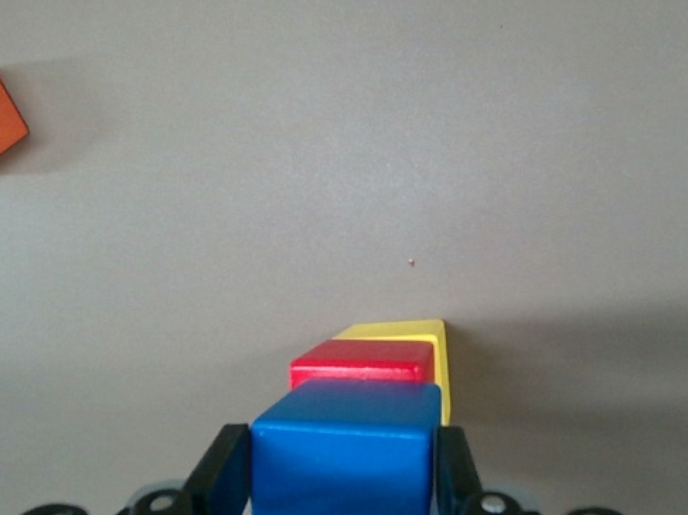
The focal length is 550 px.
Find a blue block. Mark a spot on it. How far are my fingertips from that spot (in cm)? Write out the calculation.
Where the fingertips would meet: pixel (346, 456), depth ~ 16.4 cm
Blue block: pixel (343, 449), depth ~ 14.5 cm
Forward = object depth - fingertip depth = 14.5 - 16.4 = -1.9 cm
Right of the fingertips ~ 0.0 cm
Down from the fingertips ~ -0.9 cm
Distance = sqrt(forward**2 + right**2 + down**2) = sqrt((-1.9)**2 + 0.0**2 + (-0.9)**2) = 2.1 cm
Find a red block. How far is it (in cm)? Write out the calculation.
Pixel: (337, 360)
Edge pixels: (291, 365), (434, 359)
Span in pixels = sqrt((434 - 291)**2 + (365 - 359)**2) = 143 px
Real span ~ 5.3 cm
Distance from the camera = focal length * real span / span in pixels = 550 * 5.3 / 143 = 20.4 cm
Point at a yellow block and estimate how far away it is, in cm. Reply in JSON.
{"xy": [425, 331], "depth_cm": 25.8}
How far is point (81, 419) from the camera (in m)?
0.326
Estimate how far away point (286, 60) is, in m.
0.296
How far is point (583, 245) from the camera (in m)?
0.273
